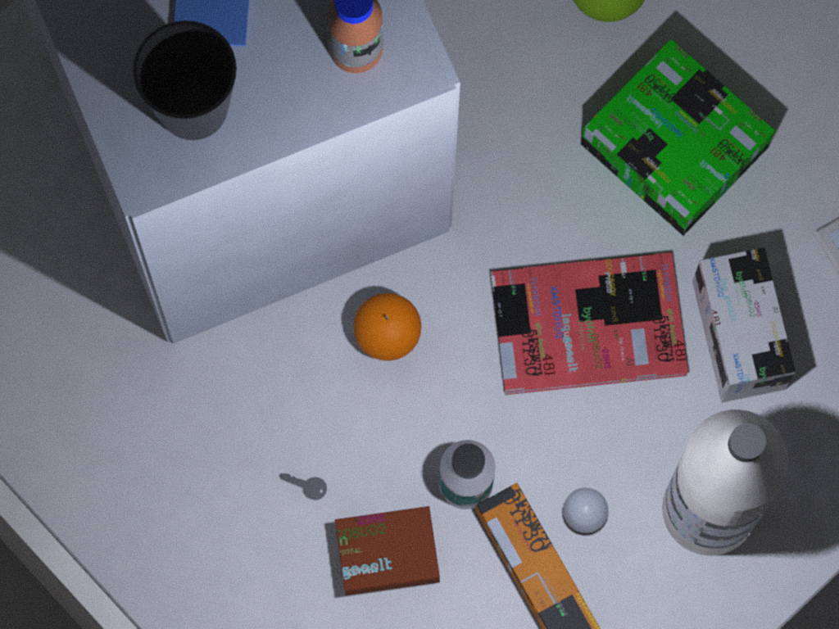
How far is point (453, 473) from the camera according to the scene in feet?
8.50

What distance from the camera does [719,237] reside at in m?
2.74

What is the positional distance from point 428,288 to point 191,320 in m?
0.23

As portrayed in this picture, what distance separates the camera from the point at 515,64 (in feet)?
9.13

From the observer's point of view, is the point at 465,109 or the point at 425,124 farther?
the point at 465,109

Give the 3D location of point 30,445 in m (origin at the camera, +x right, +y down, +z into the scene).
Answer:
(-0.364, 0.122, 2.688)

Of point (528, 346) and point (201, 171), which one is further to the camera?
point (528, 346)

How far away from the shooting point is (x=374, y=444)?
105.91 inches

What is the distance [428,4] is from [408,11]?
45.5cm

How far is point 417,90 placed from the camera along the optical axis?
2331mm

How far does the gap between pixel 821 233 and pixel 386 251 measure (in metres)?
0.41

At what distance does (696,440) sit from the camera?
2.44 m

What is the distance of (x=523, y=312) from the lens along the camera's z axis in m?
2.71

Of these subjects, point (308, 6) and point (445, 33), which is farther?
point (445, 33)

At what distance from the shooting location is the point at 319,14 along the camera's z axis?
2.35m

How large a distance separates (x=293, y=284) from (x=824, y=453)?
522 mm

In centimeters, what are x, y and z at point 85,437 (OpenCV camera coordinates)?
(-31.3, 11.6, 269.0)
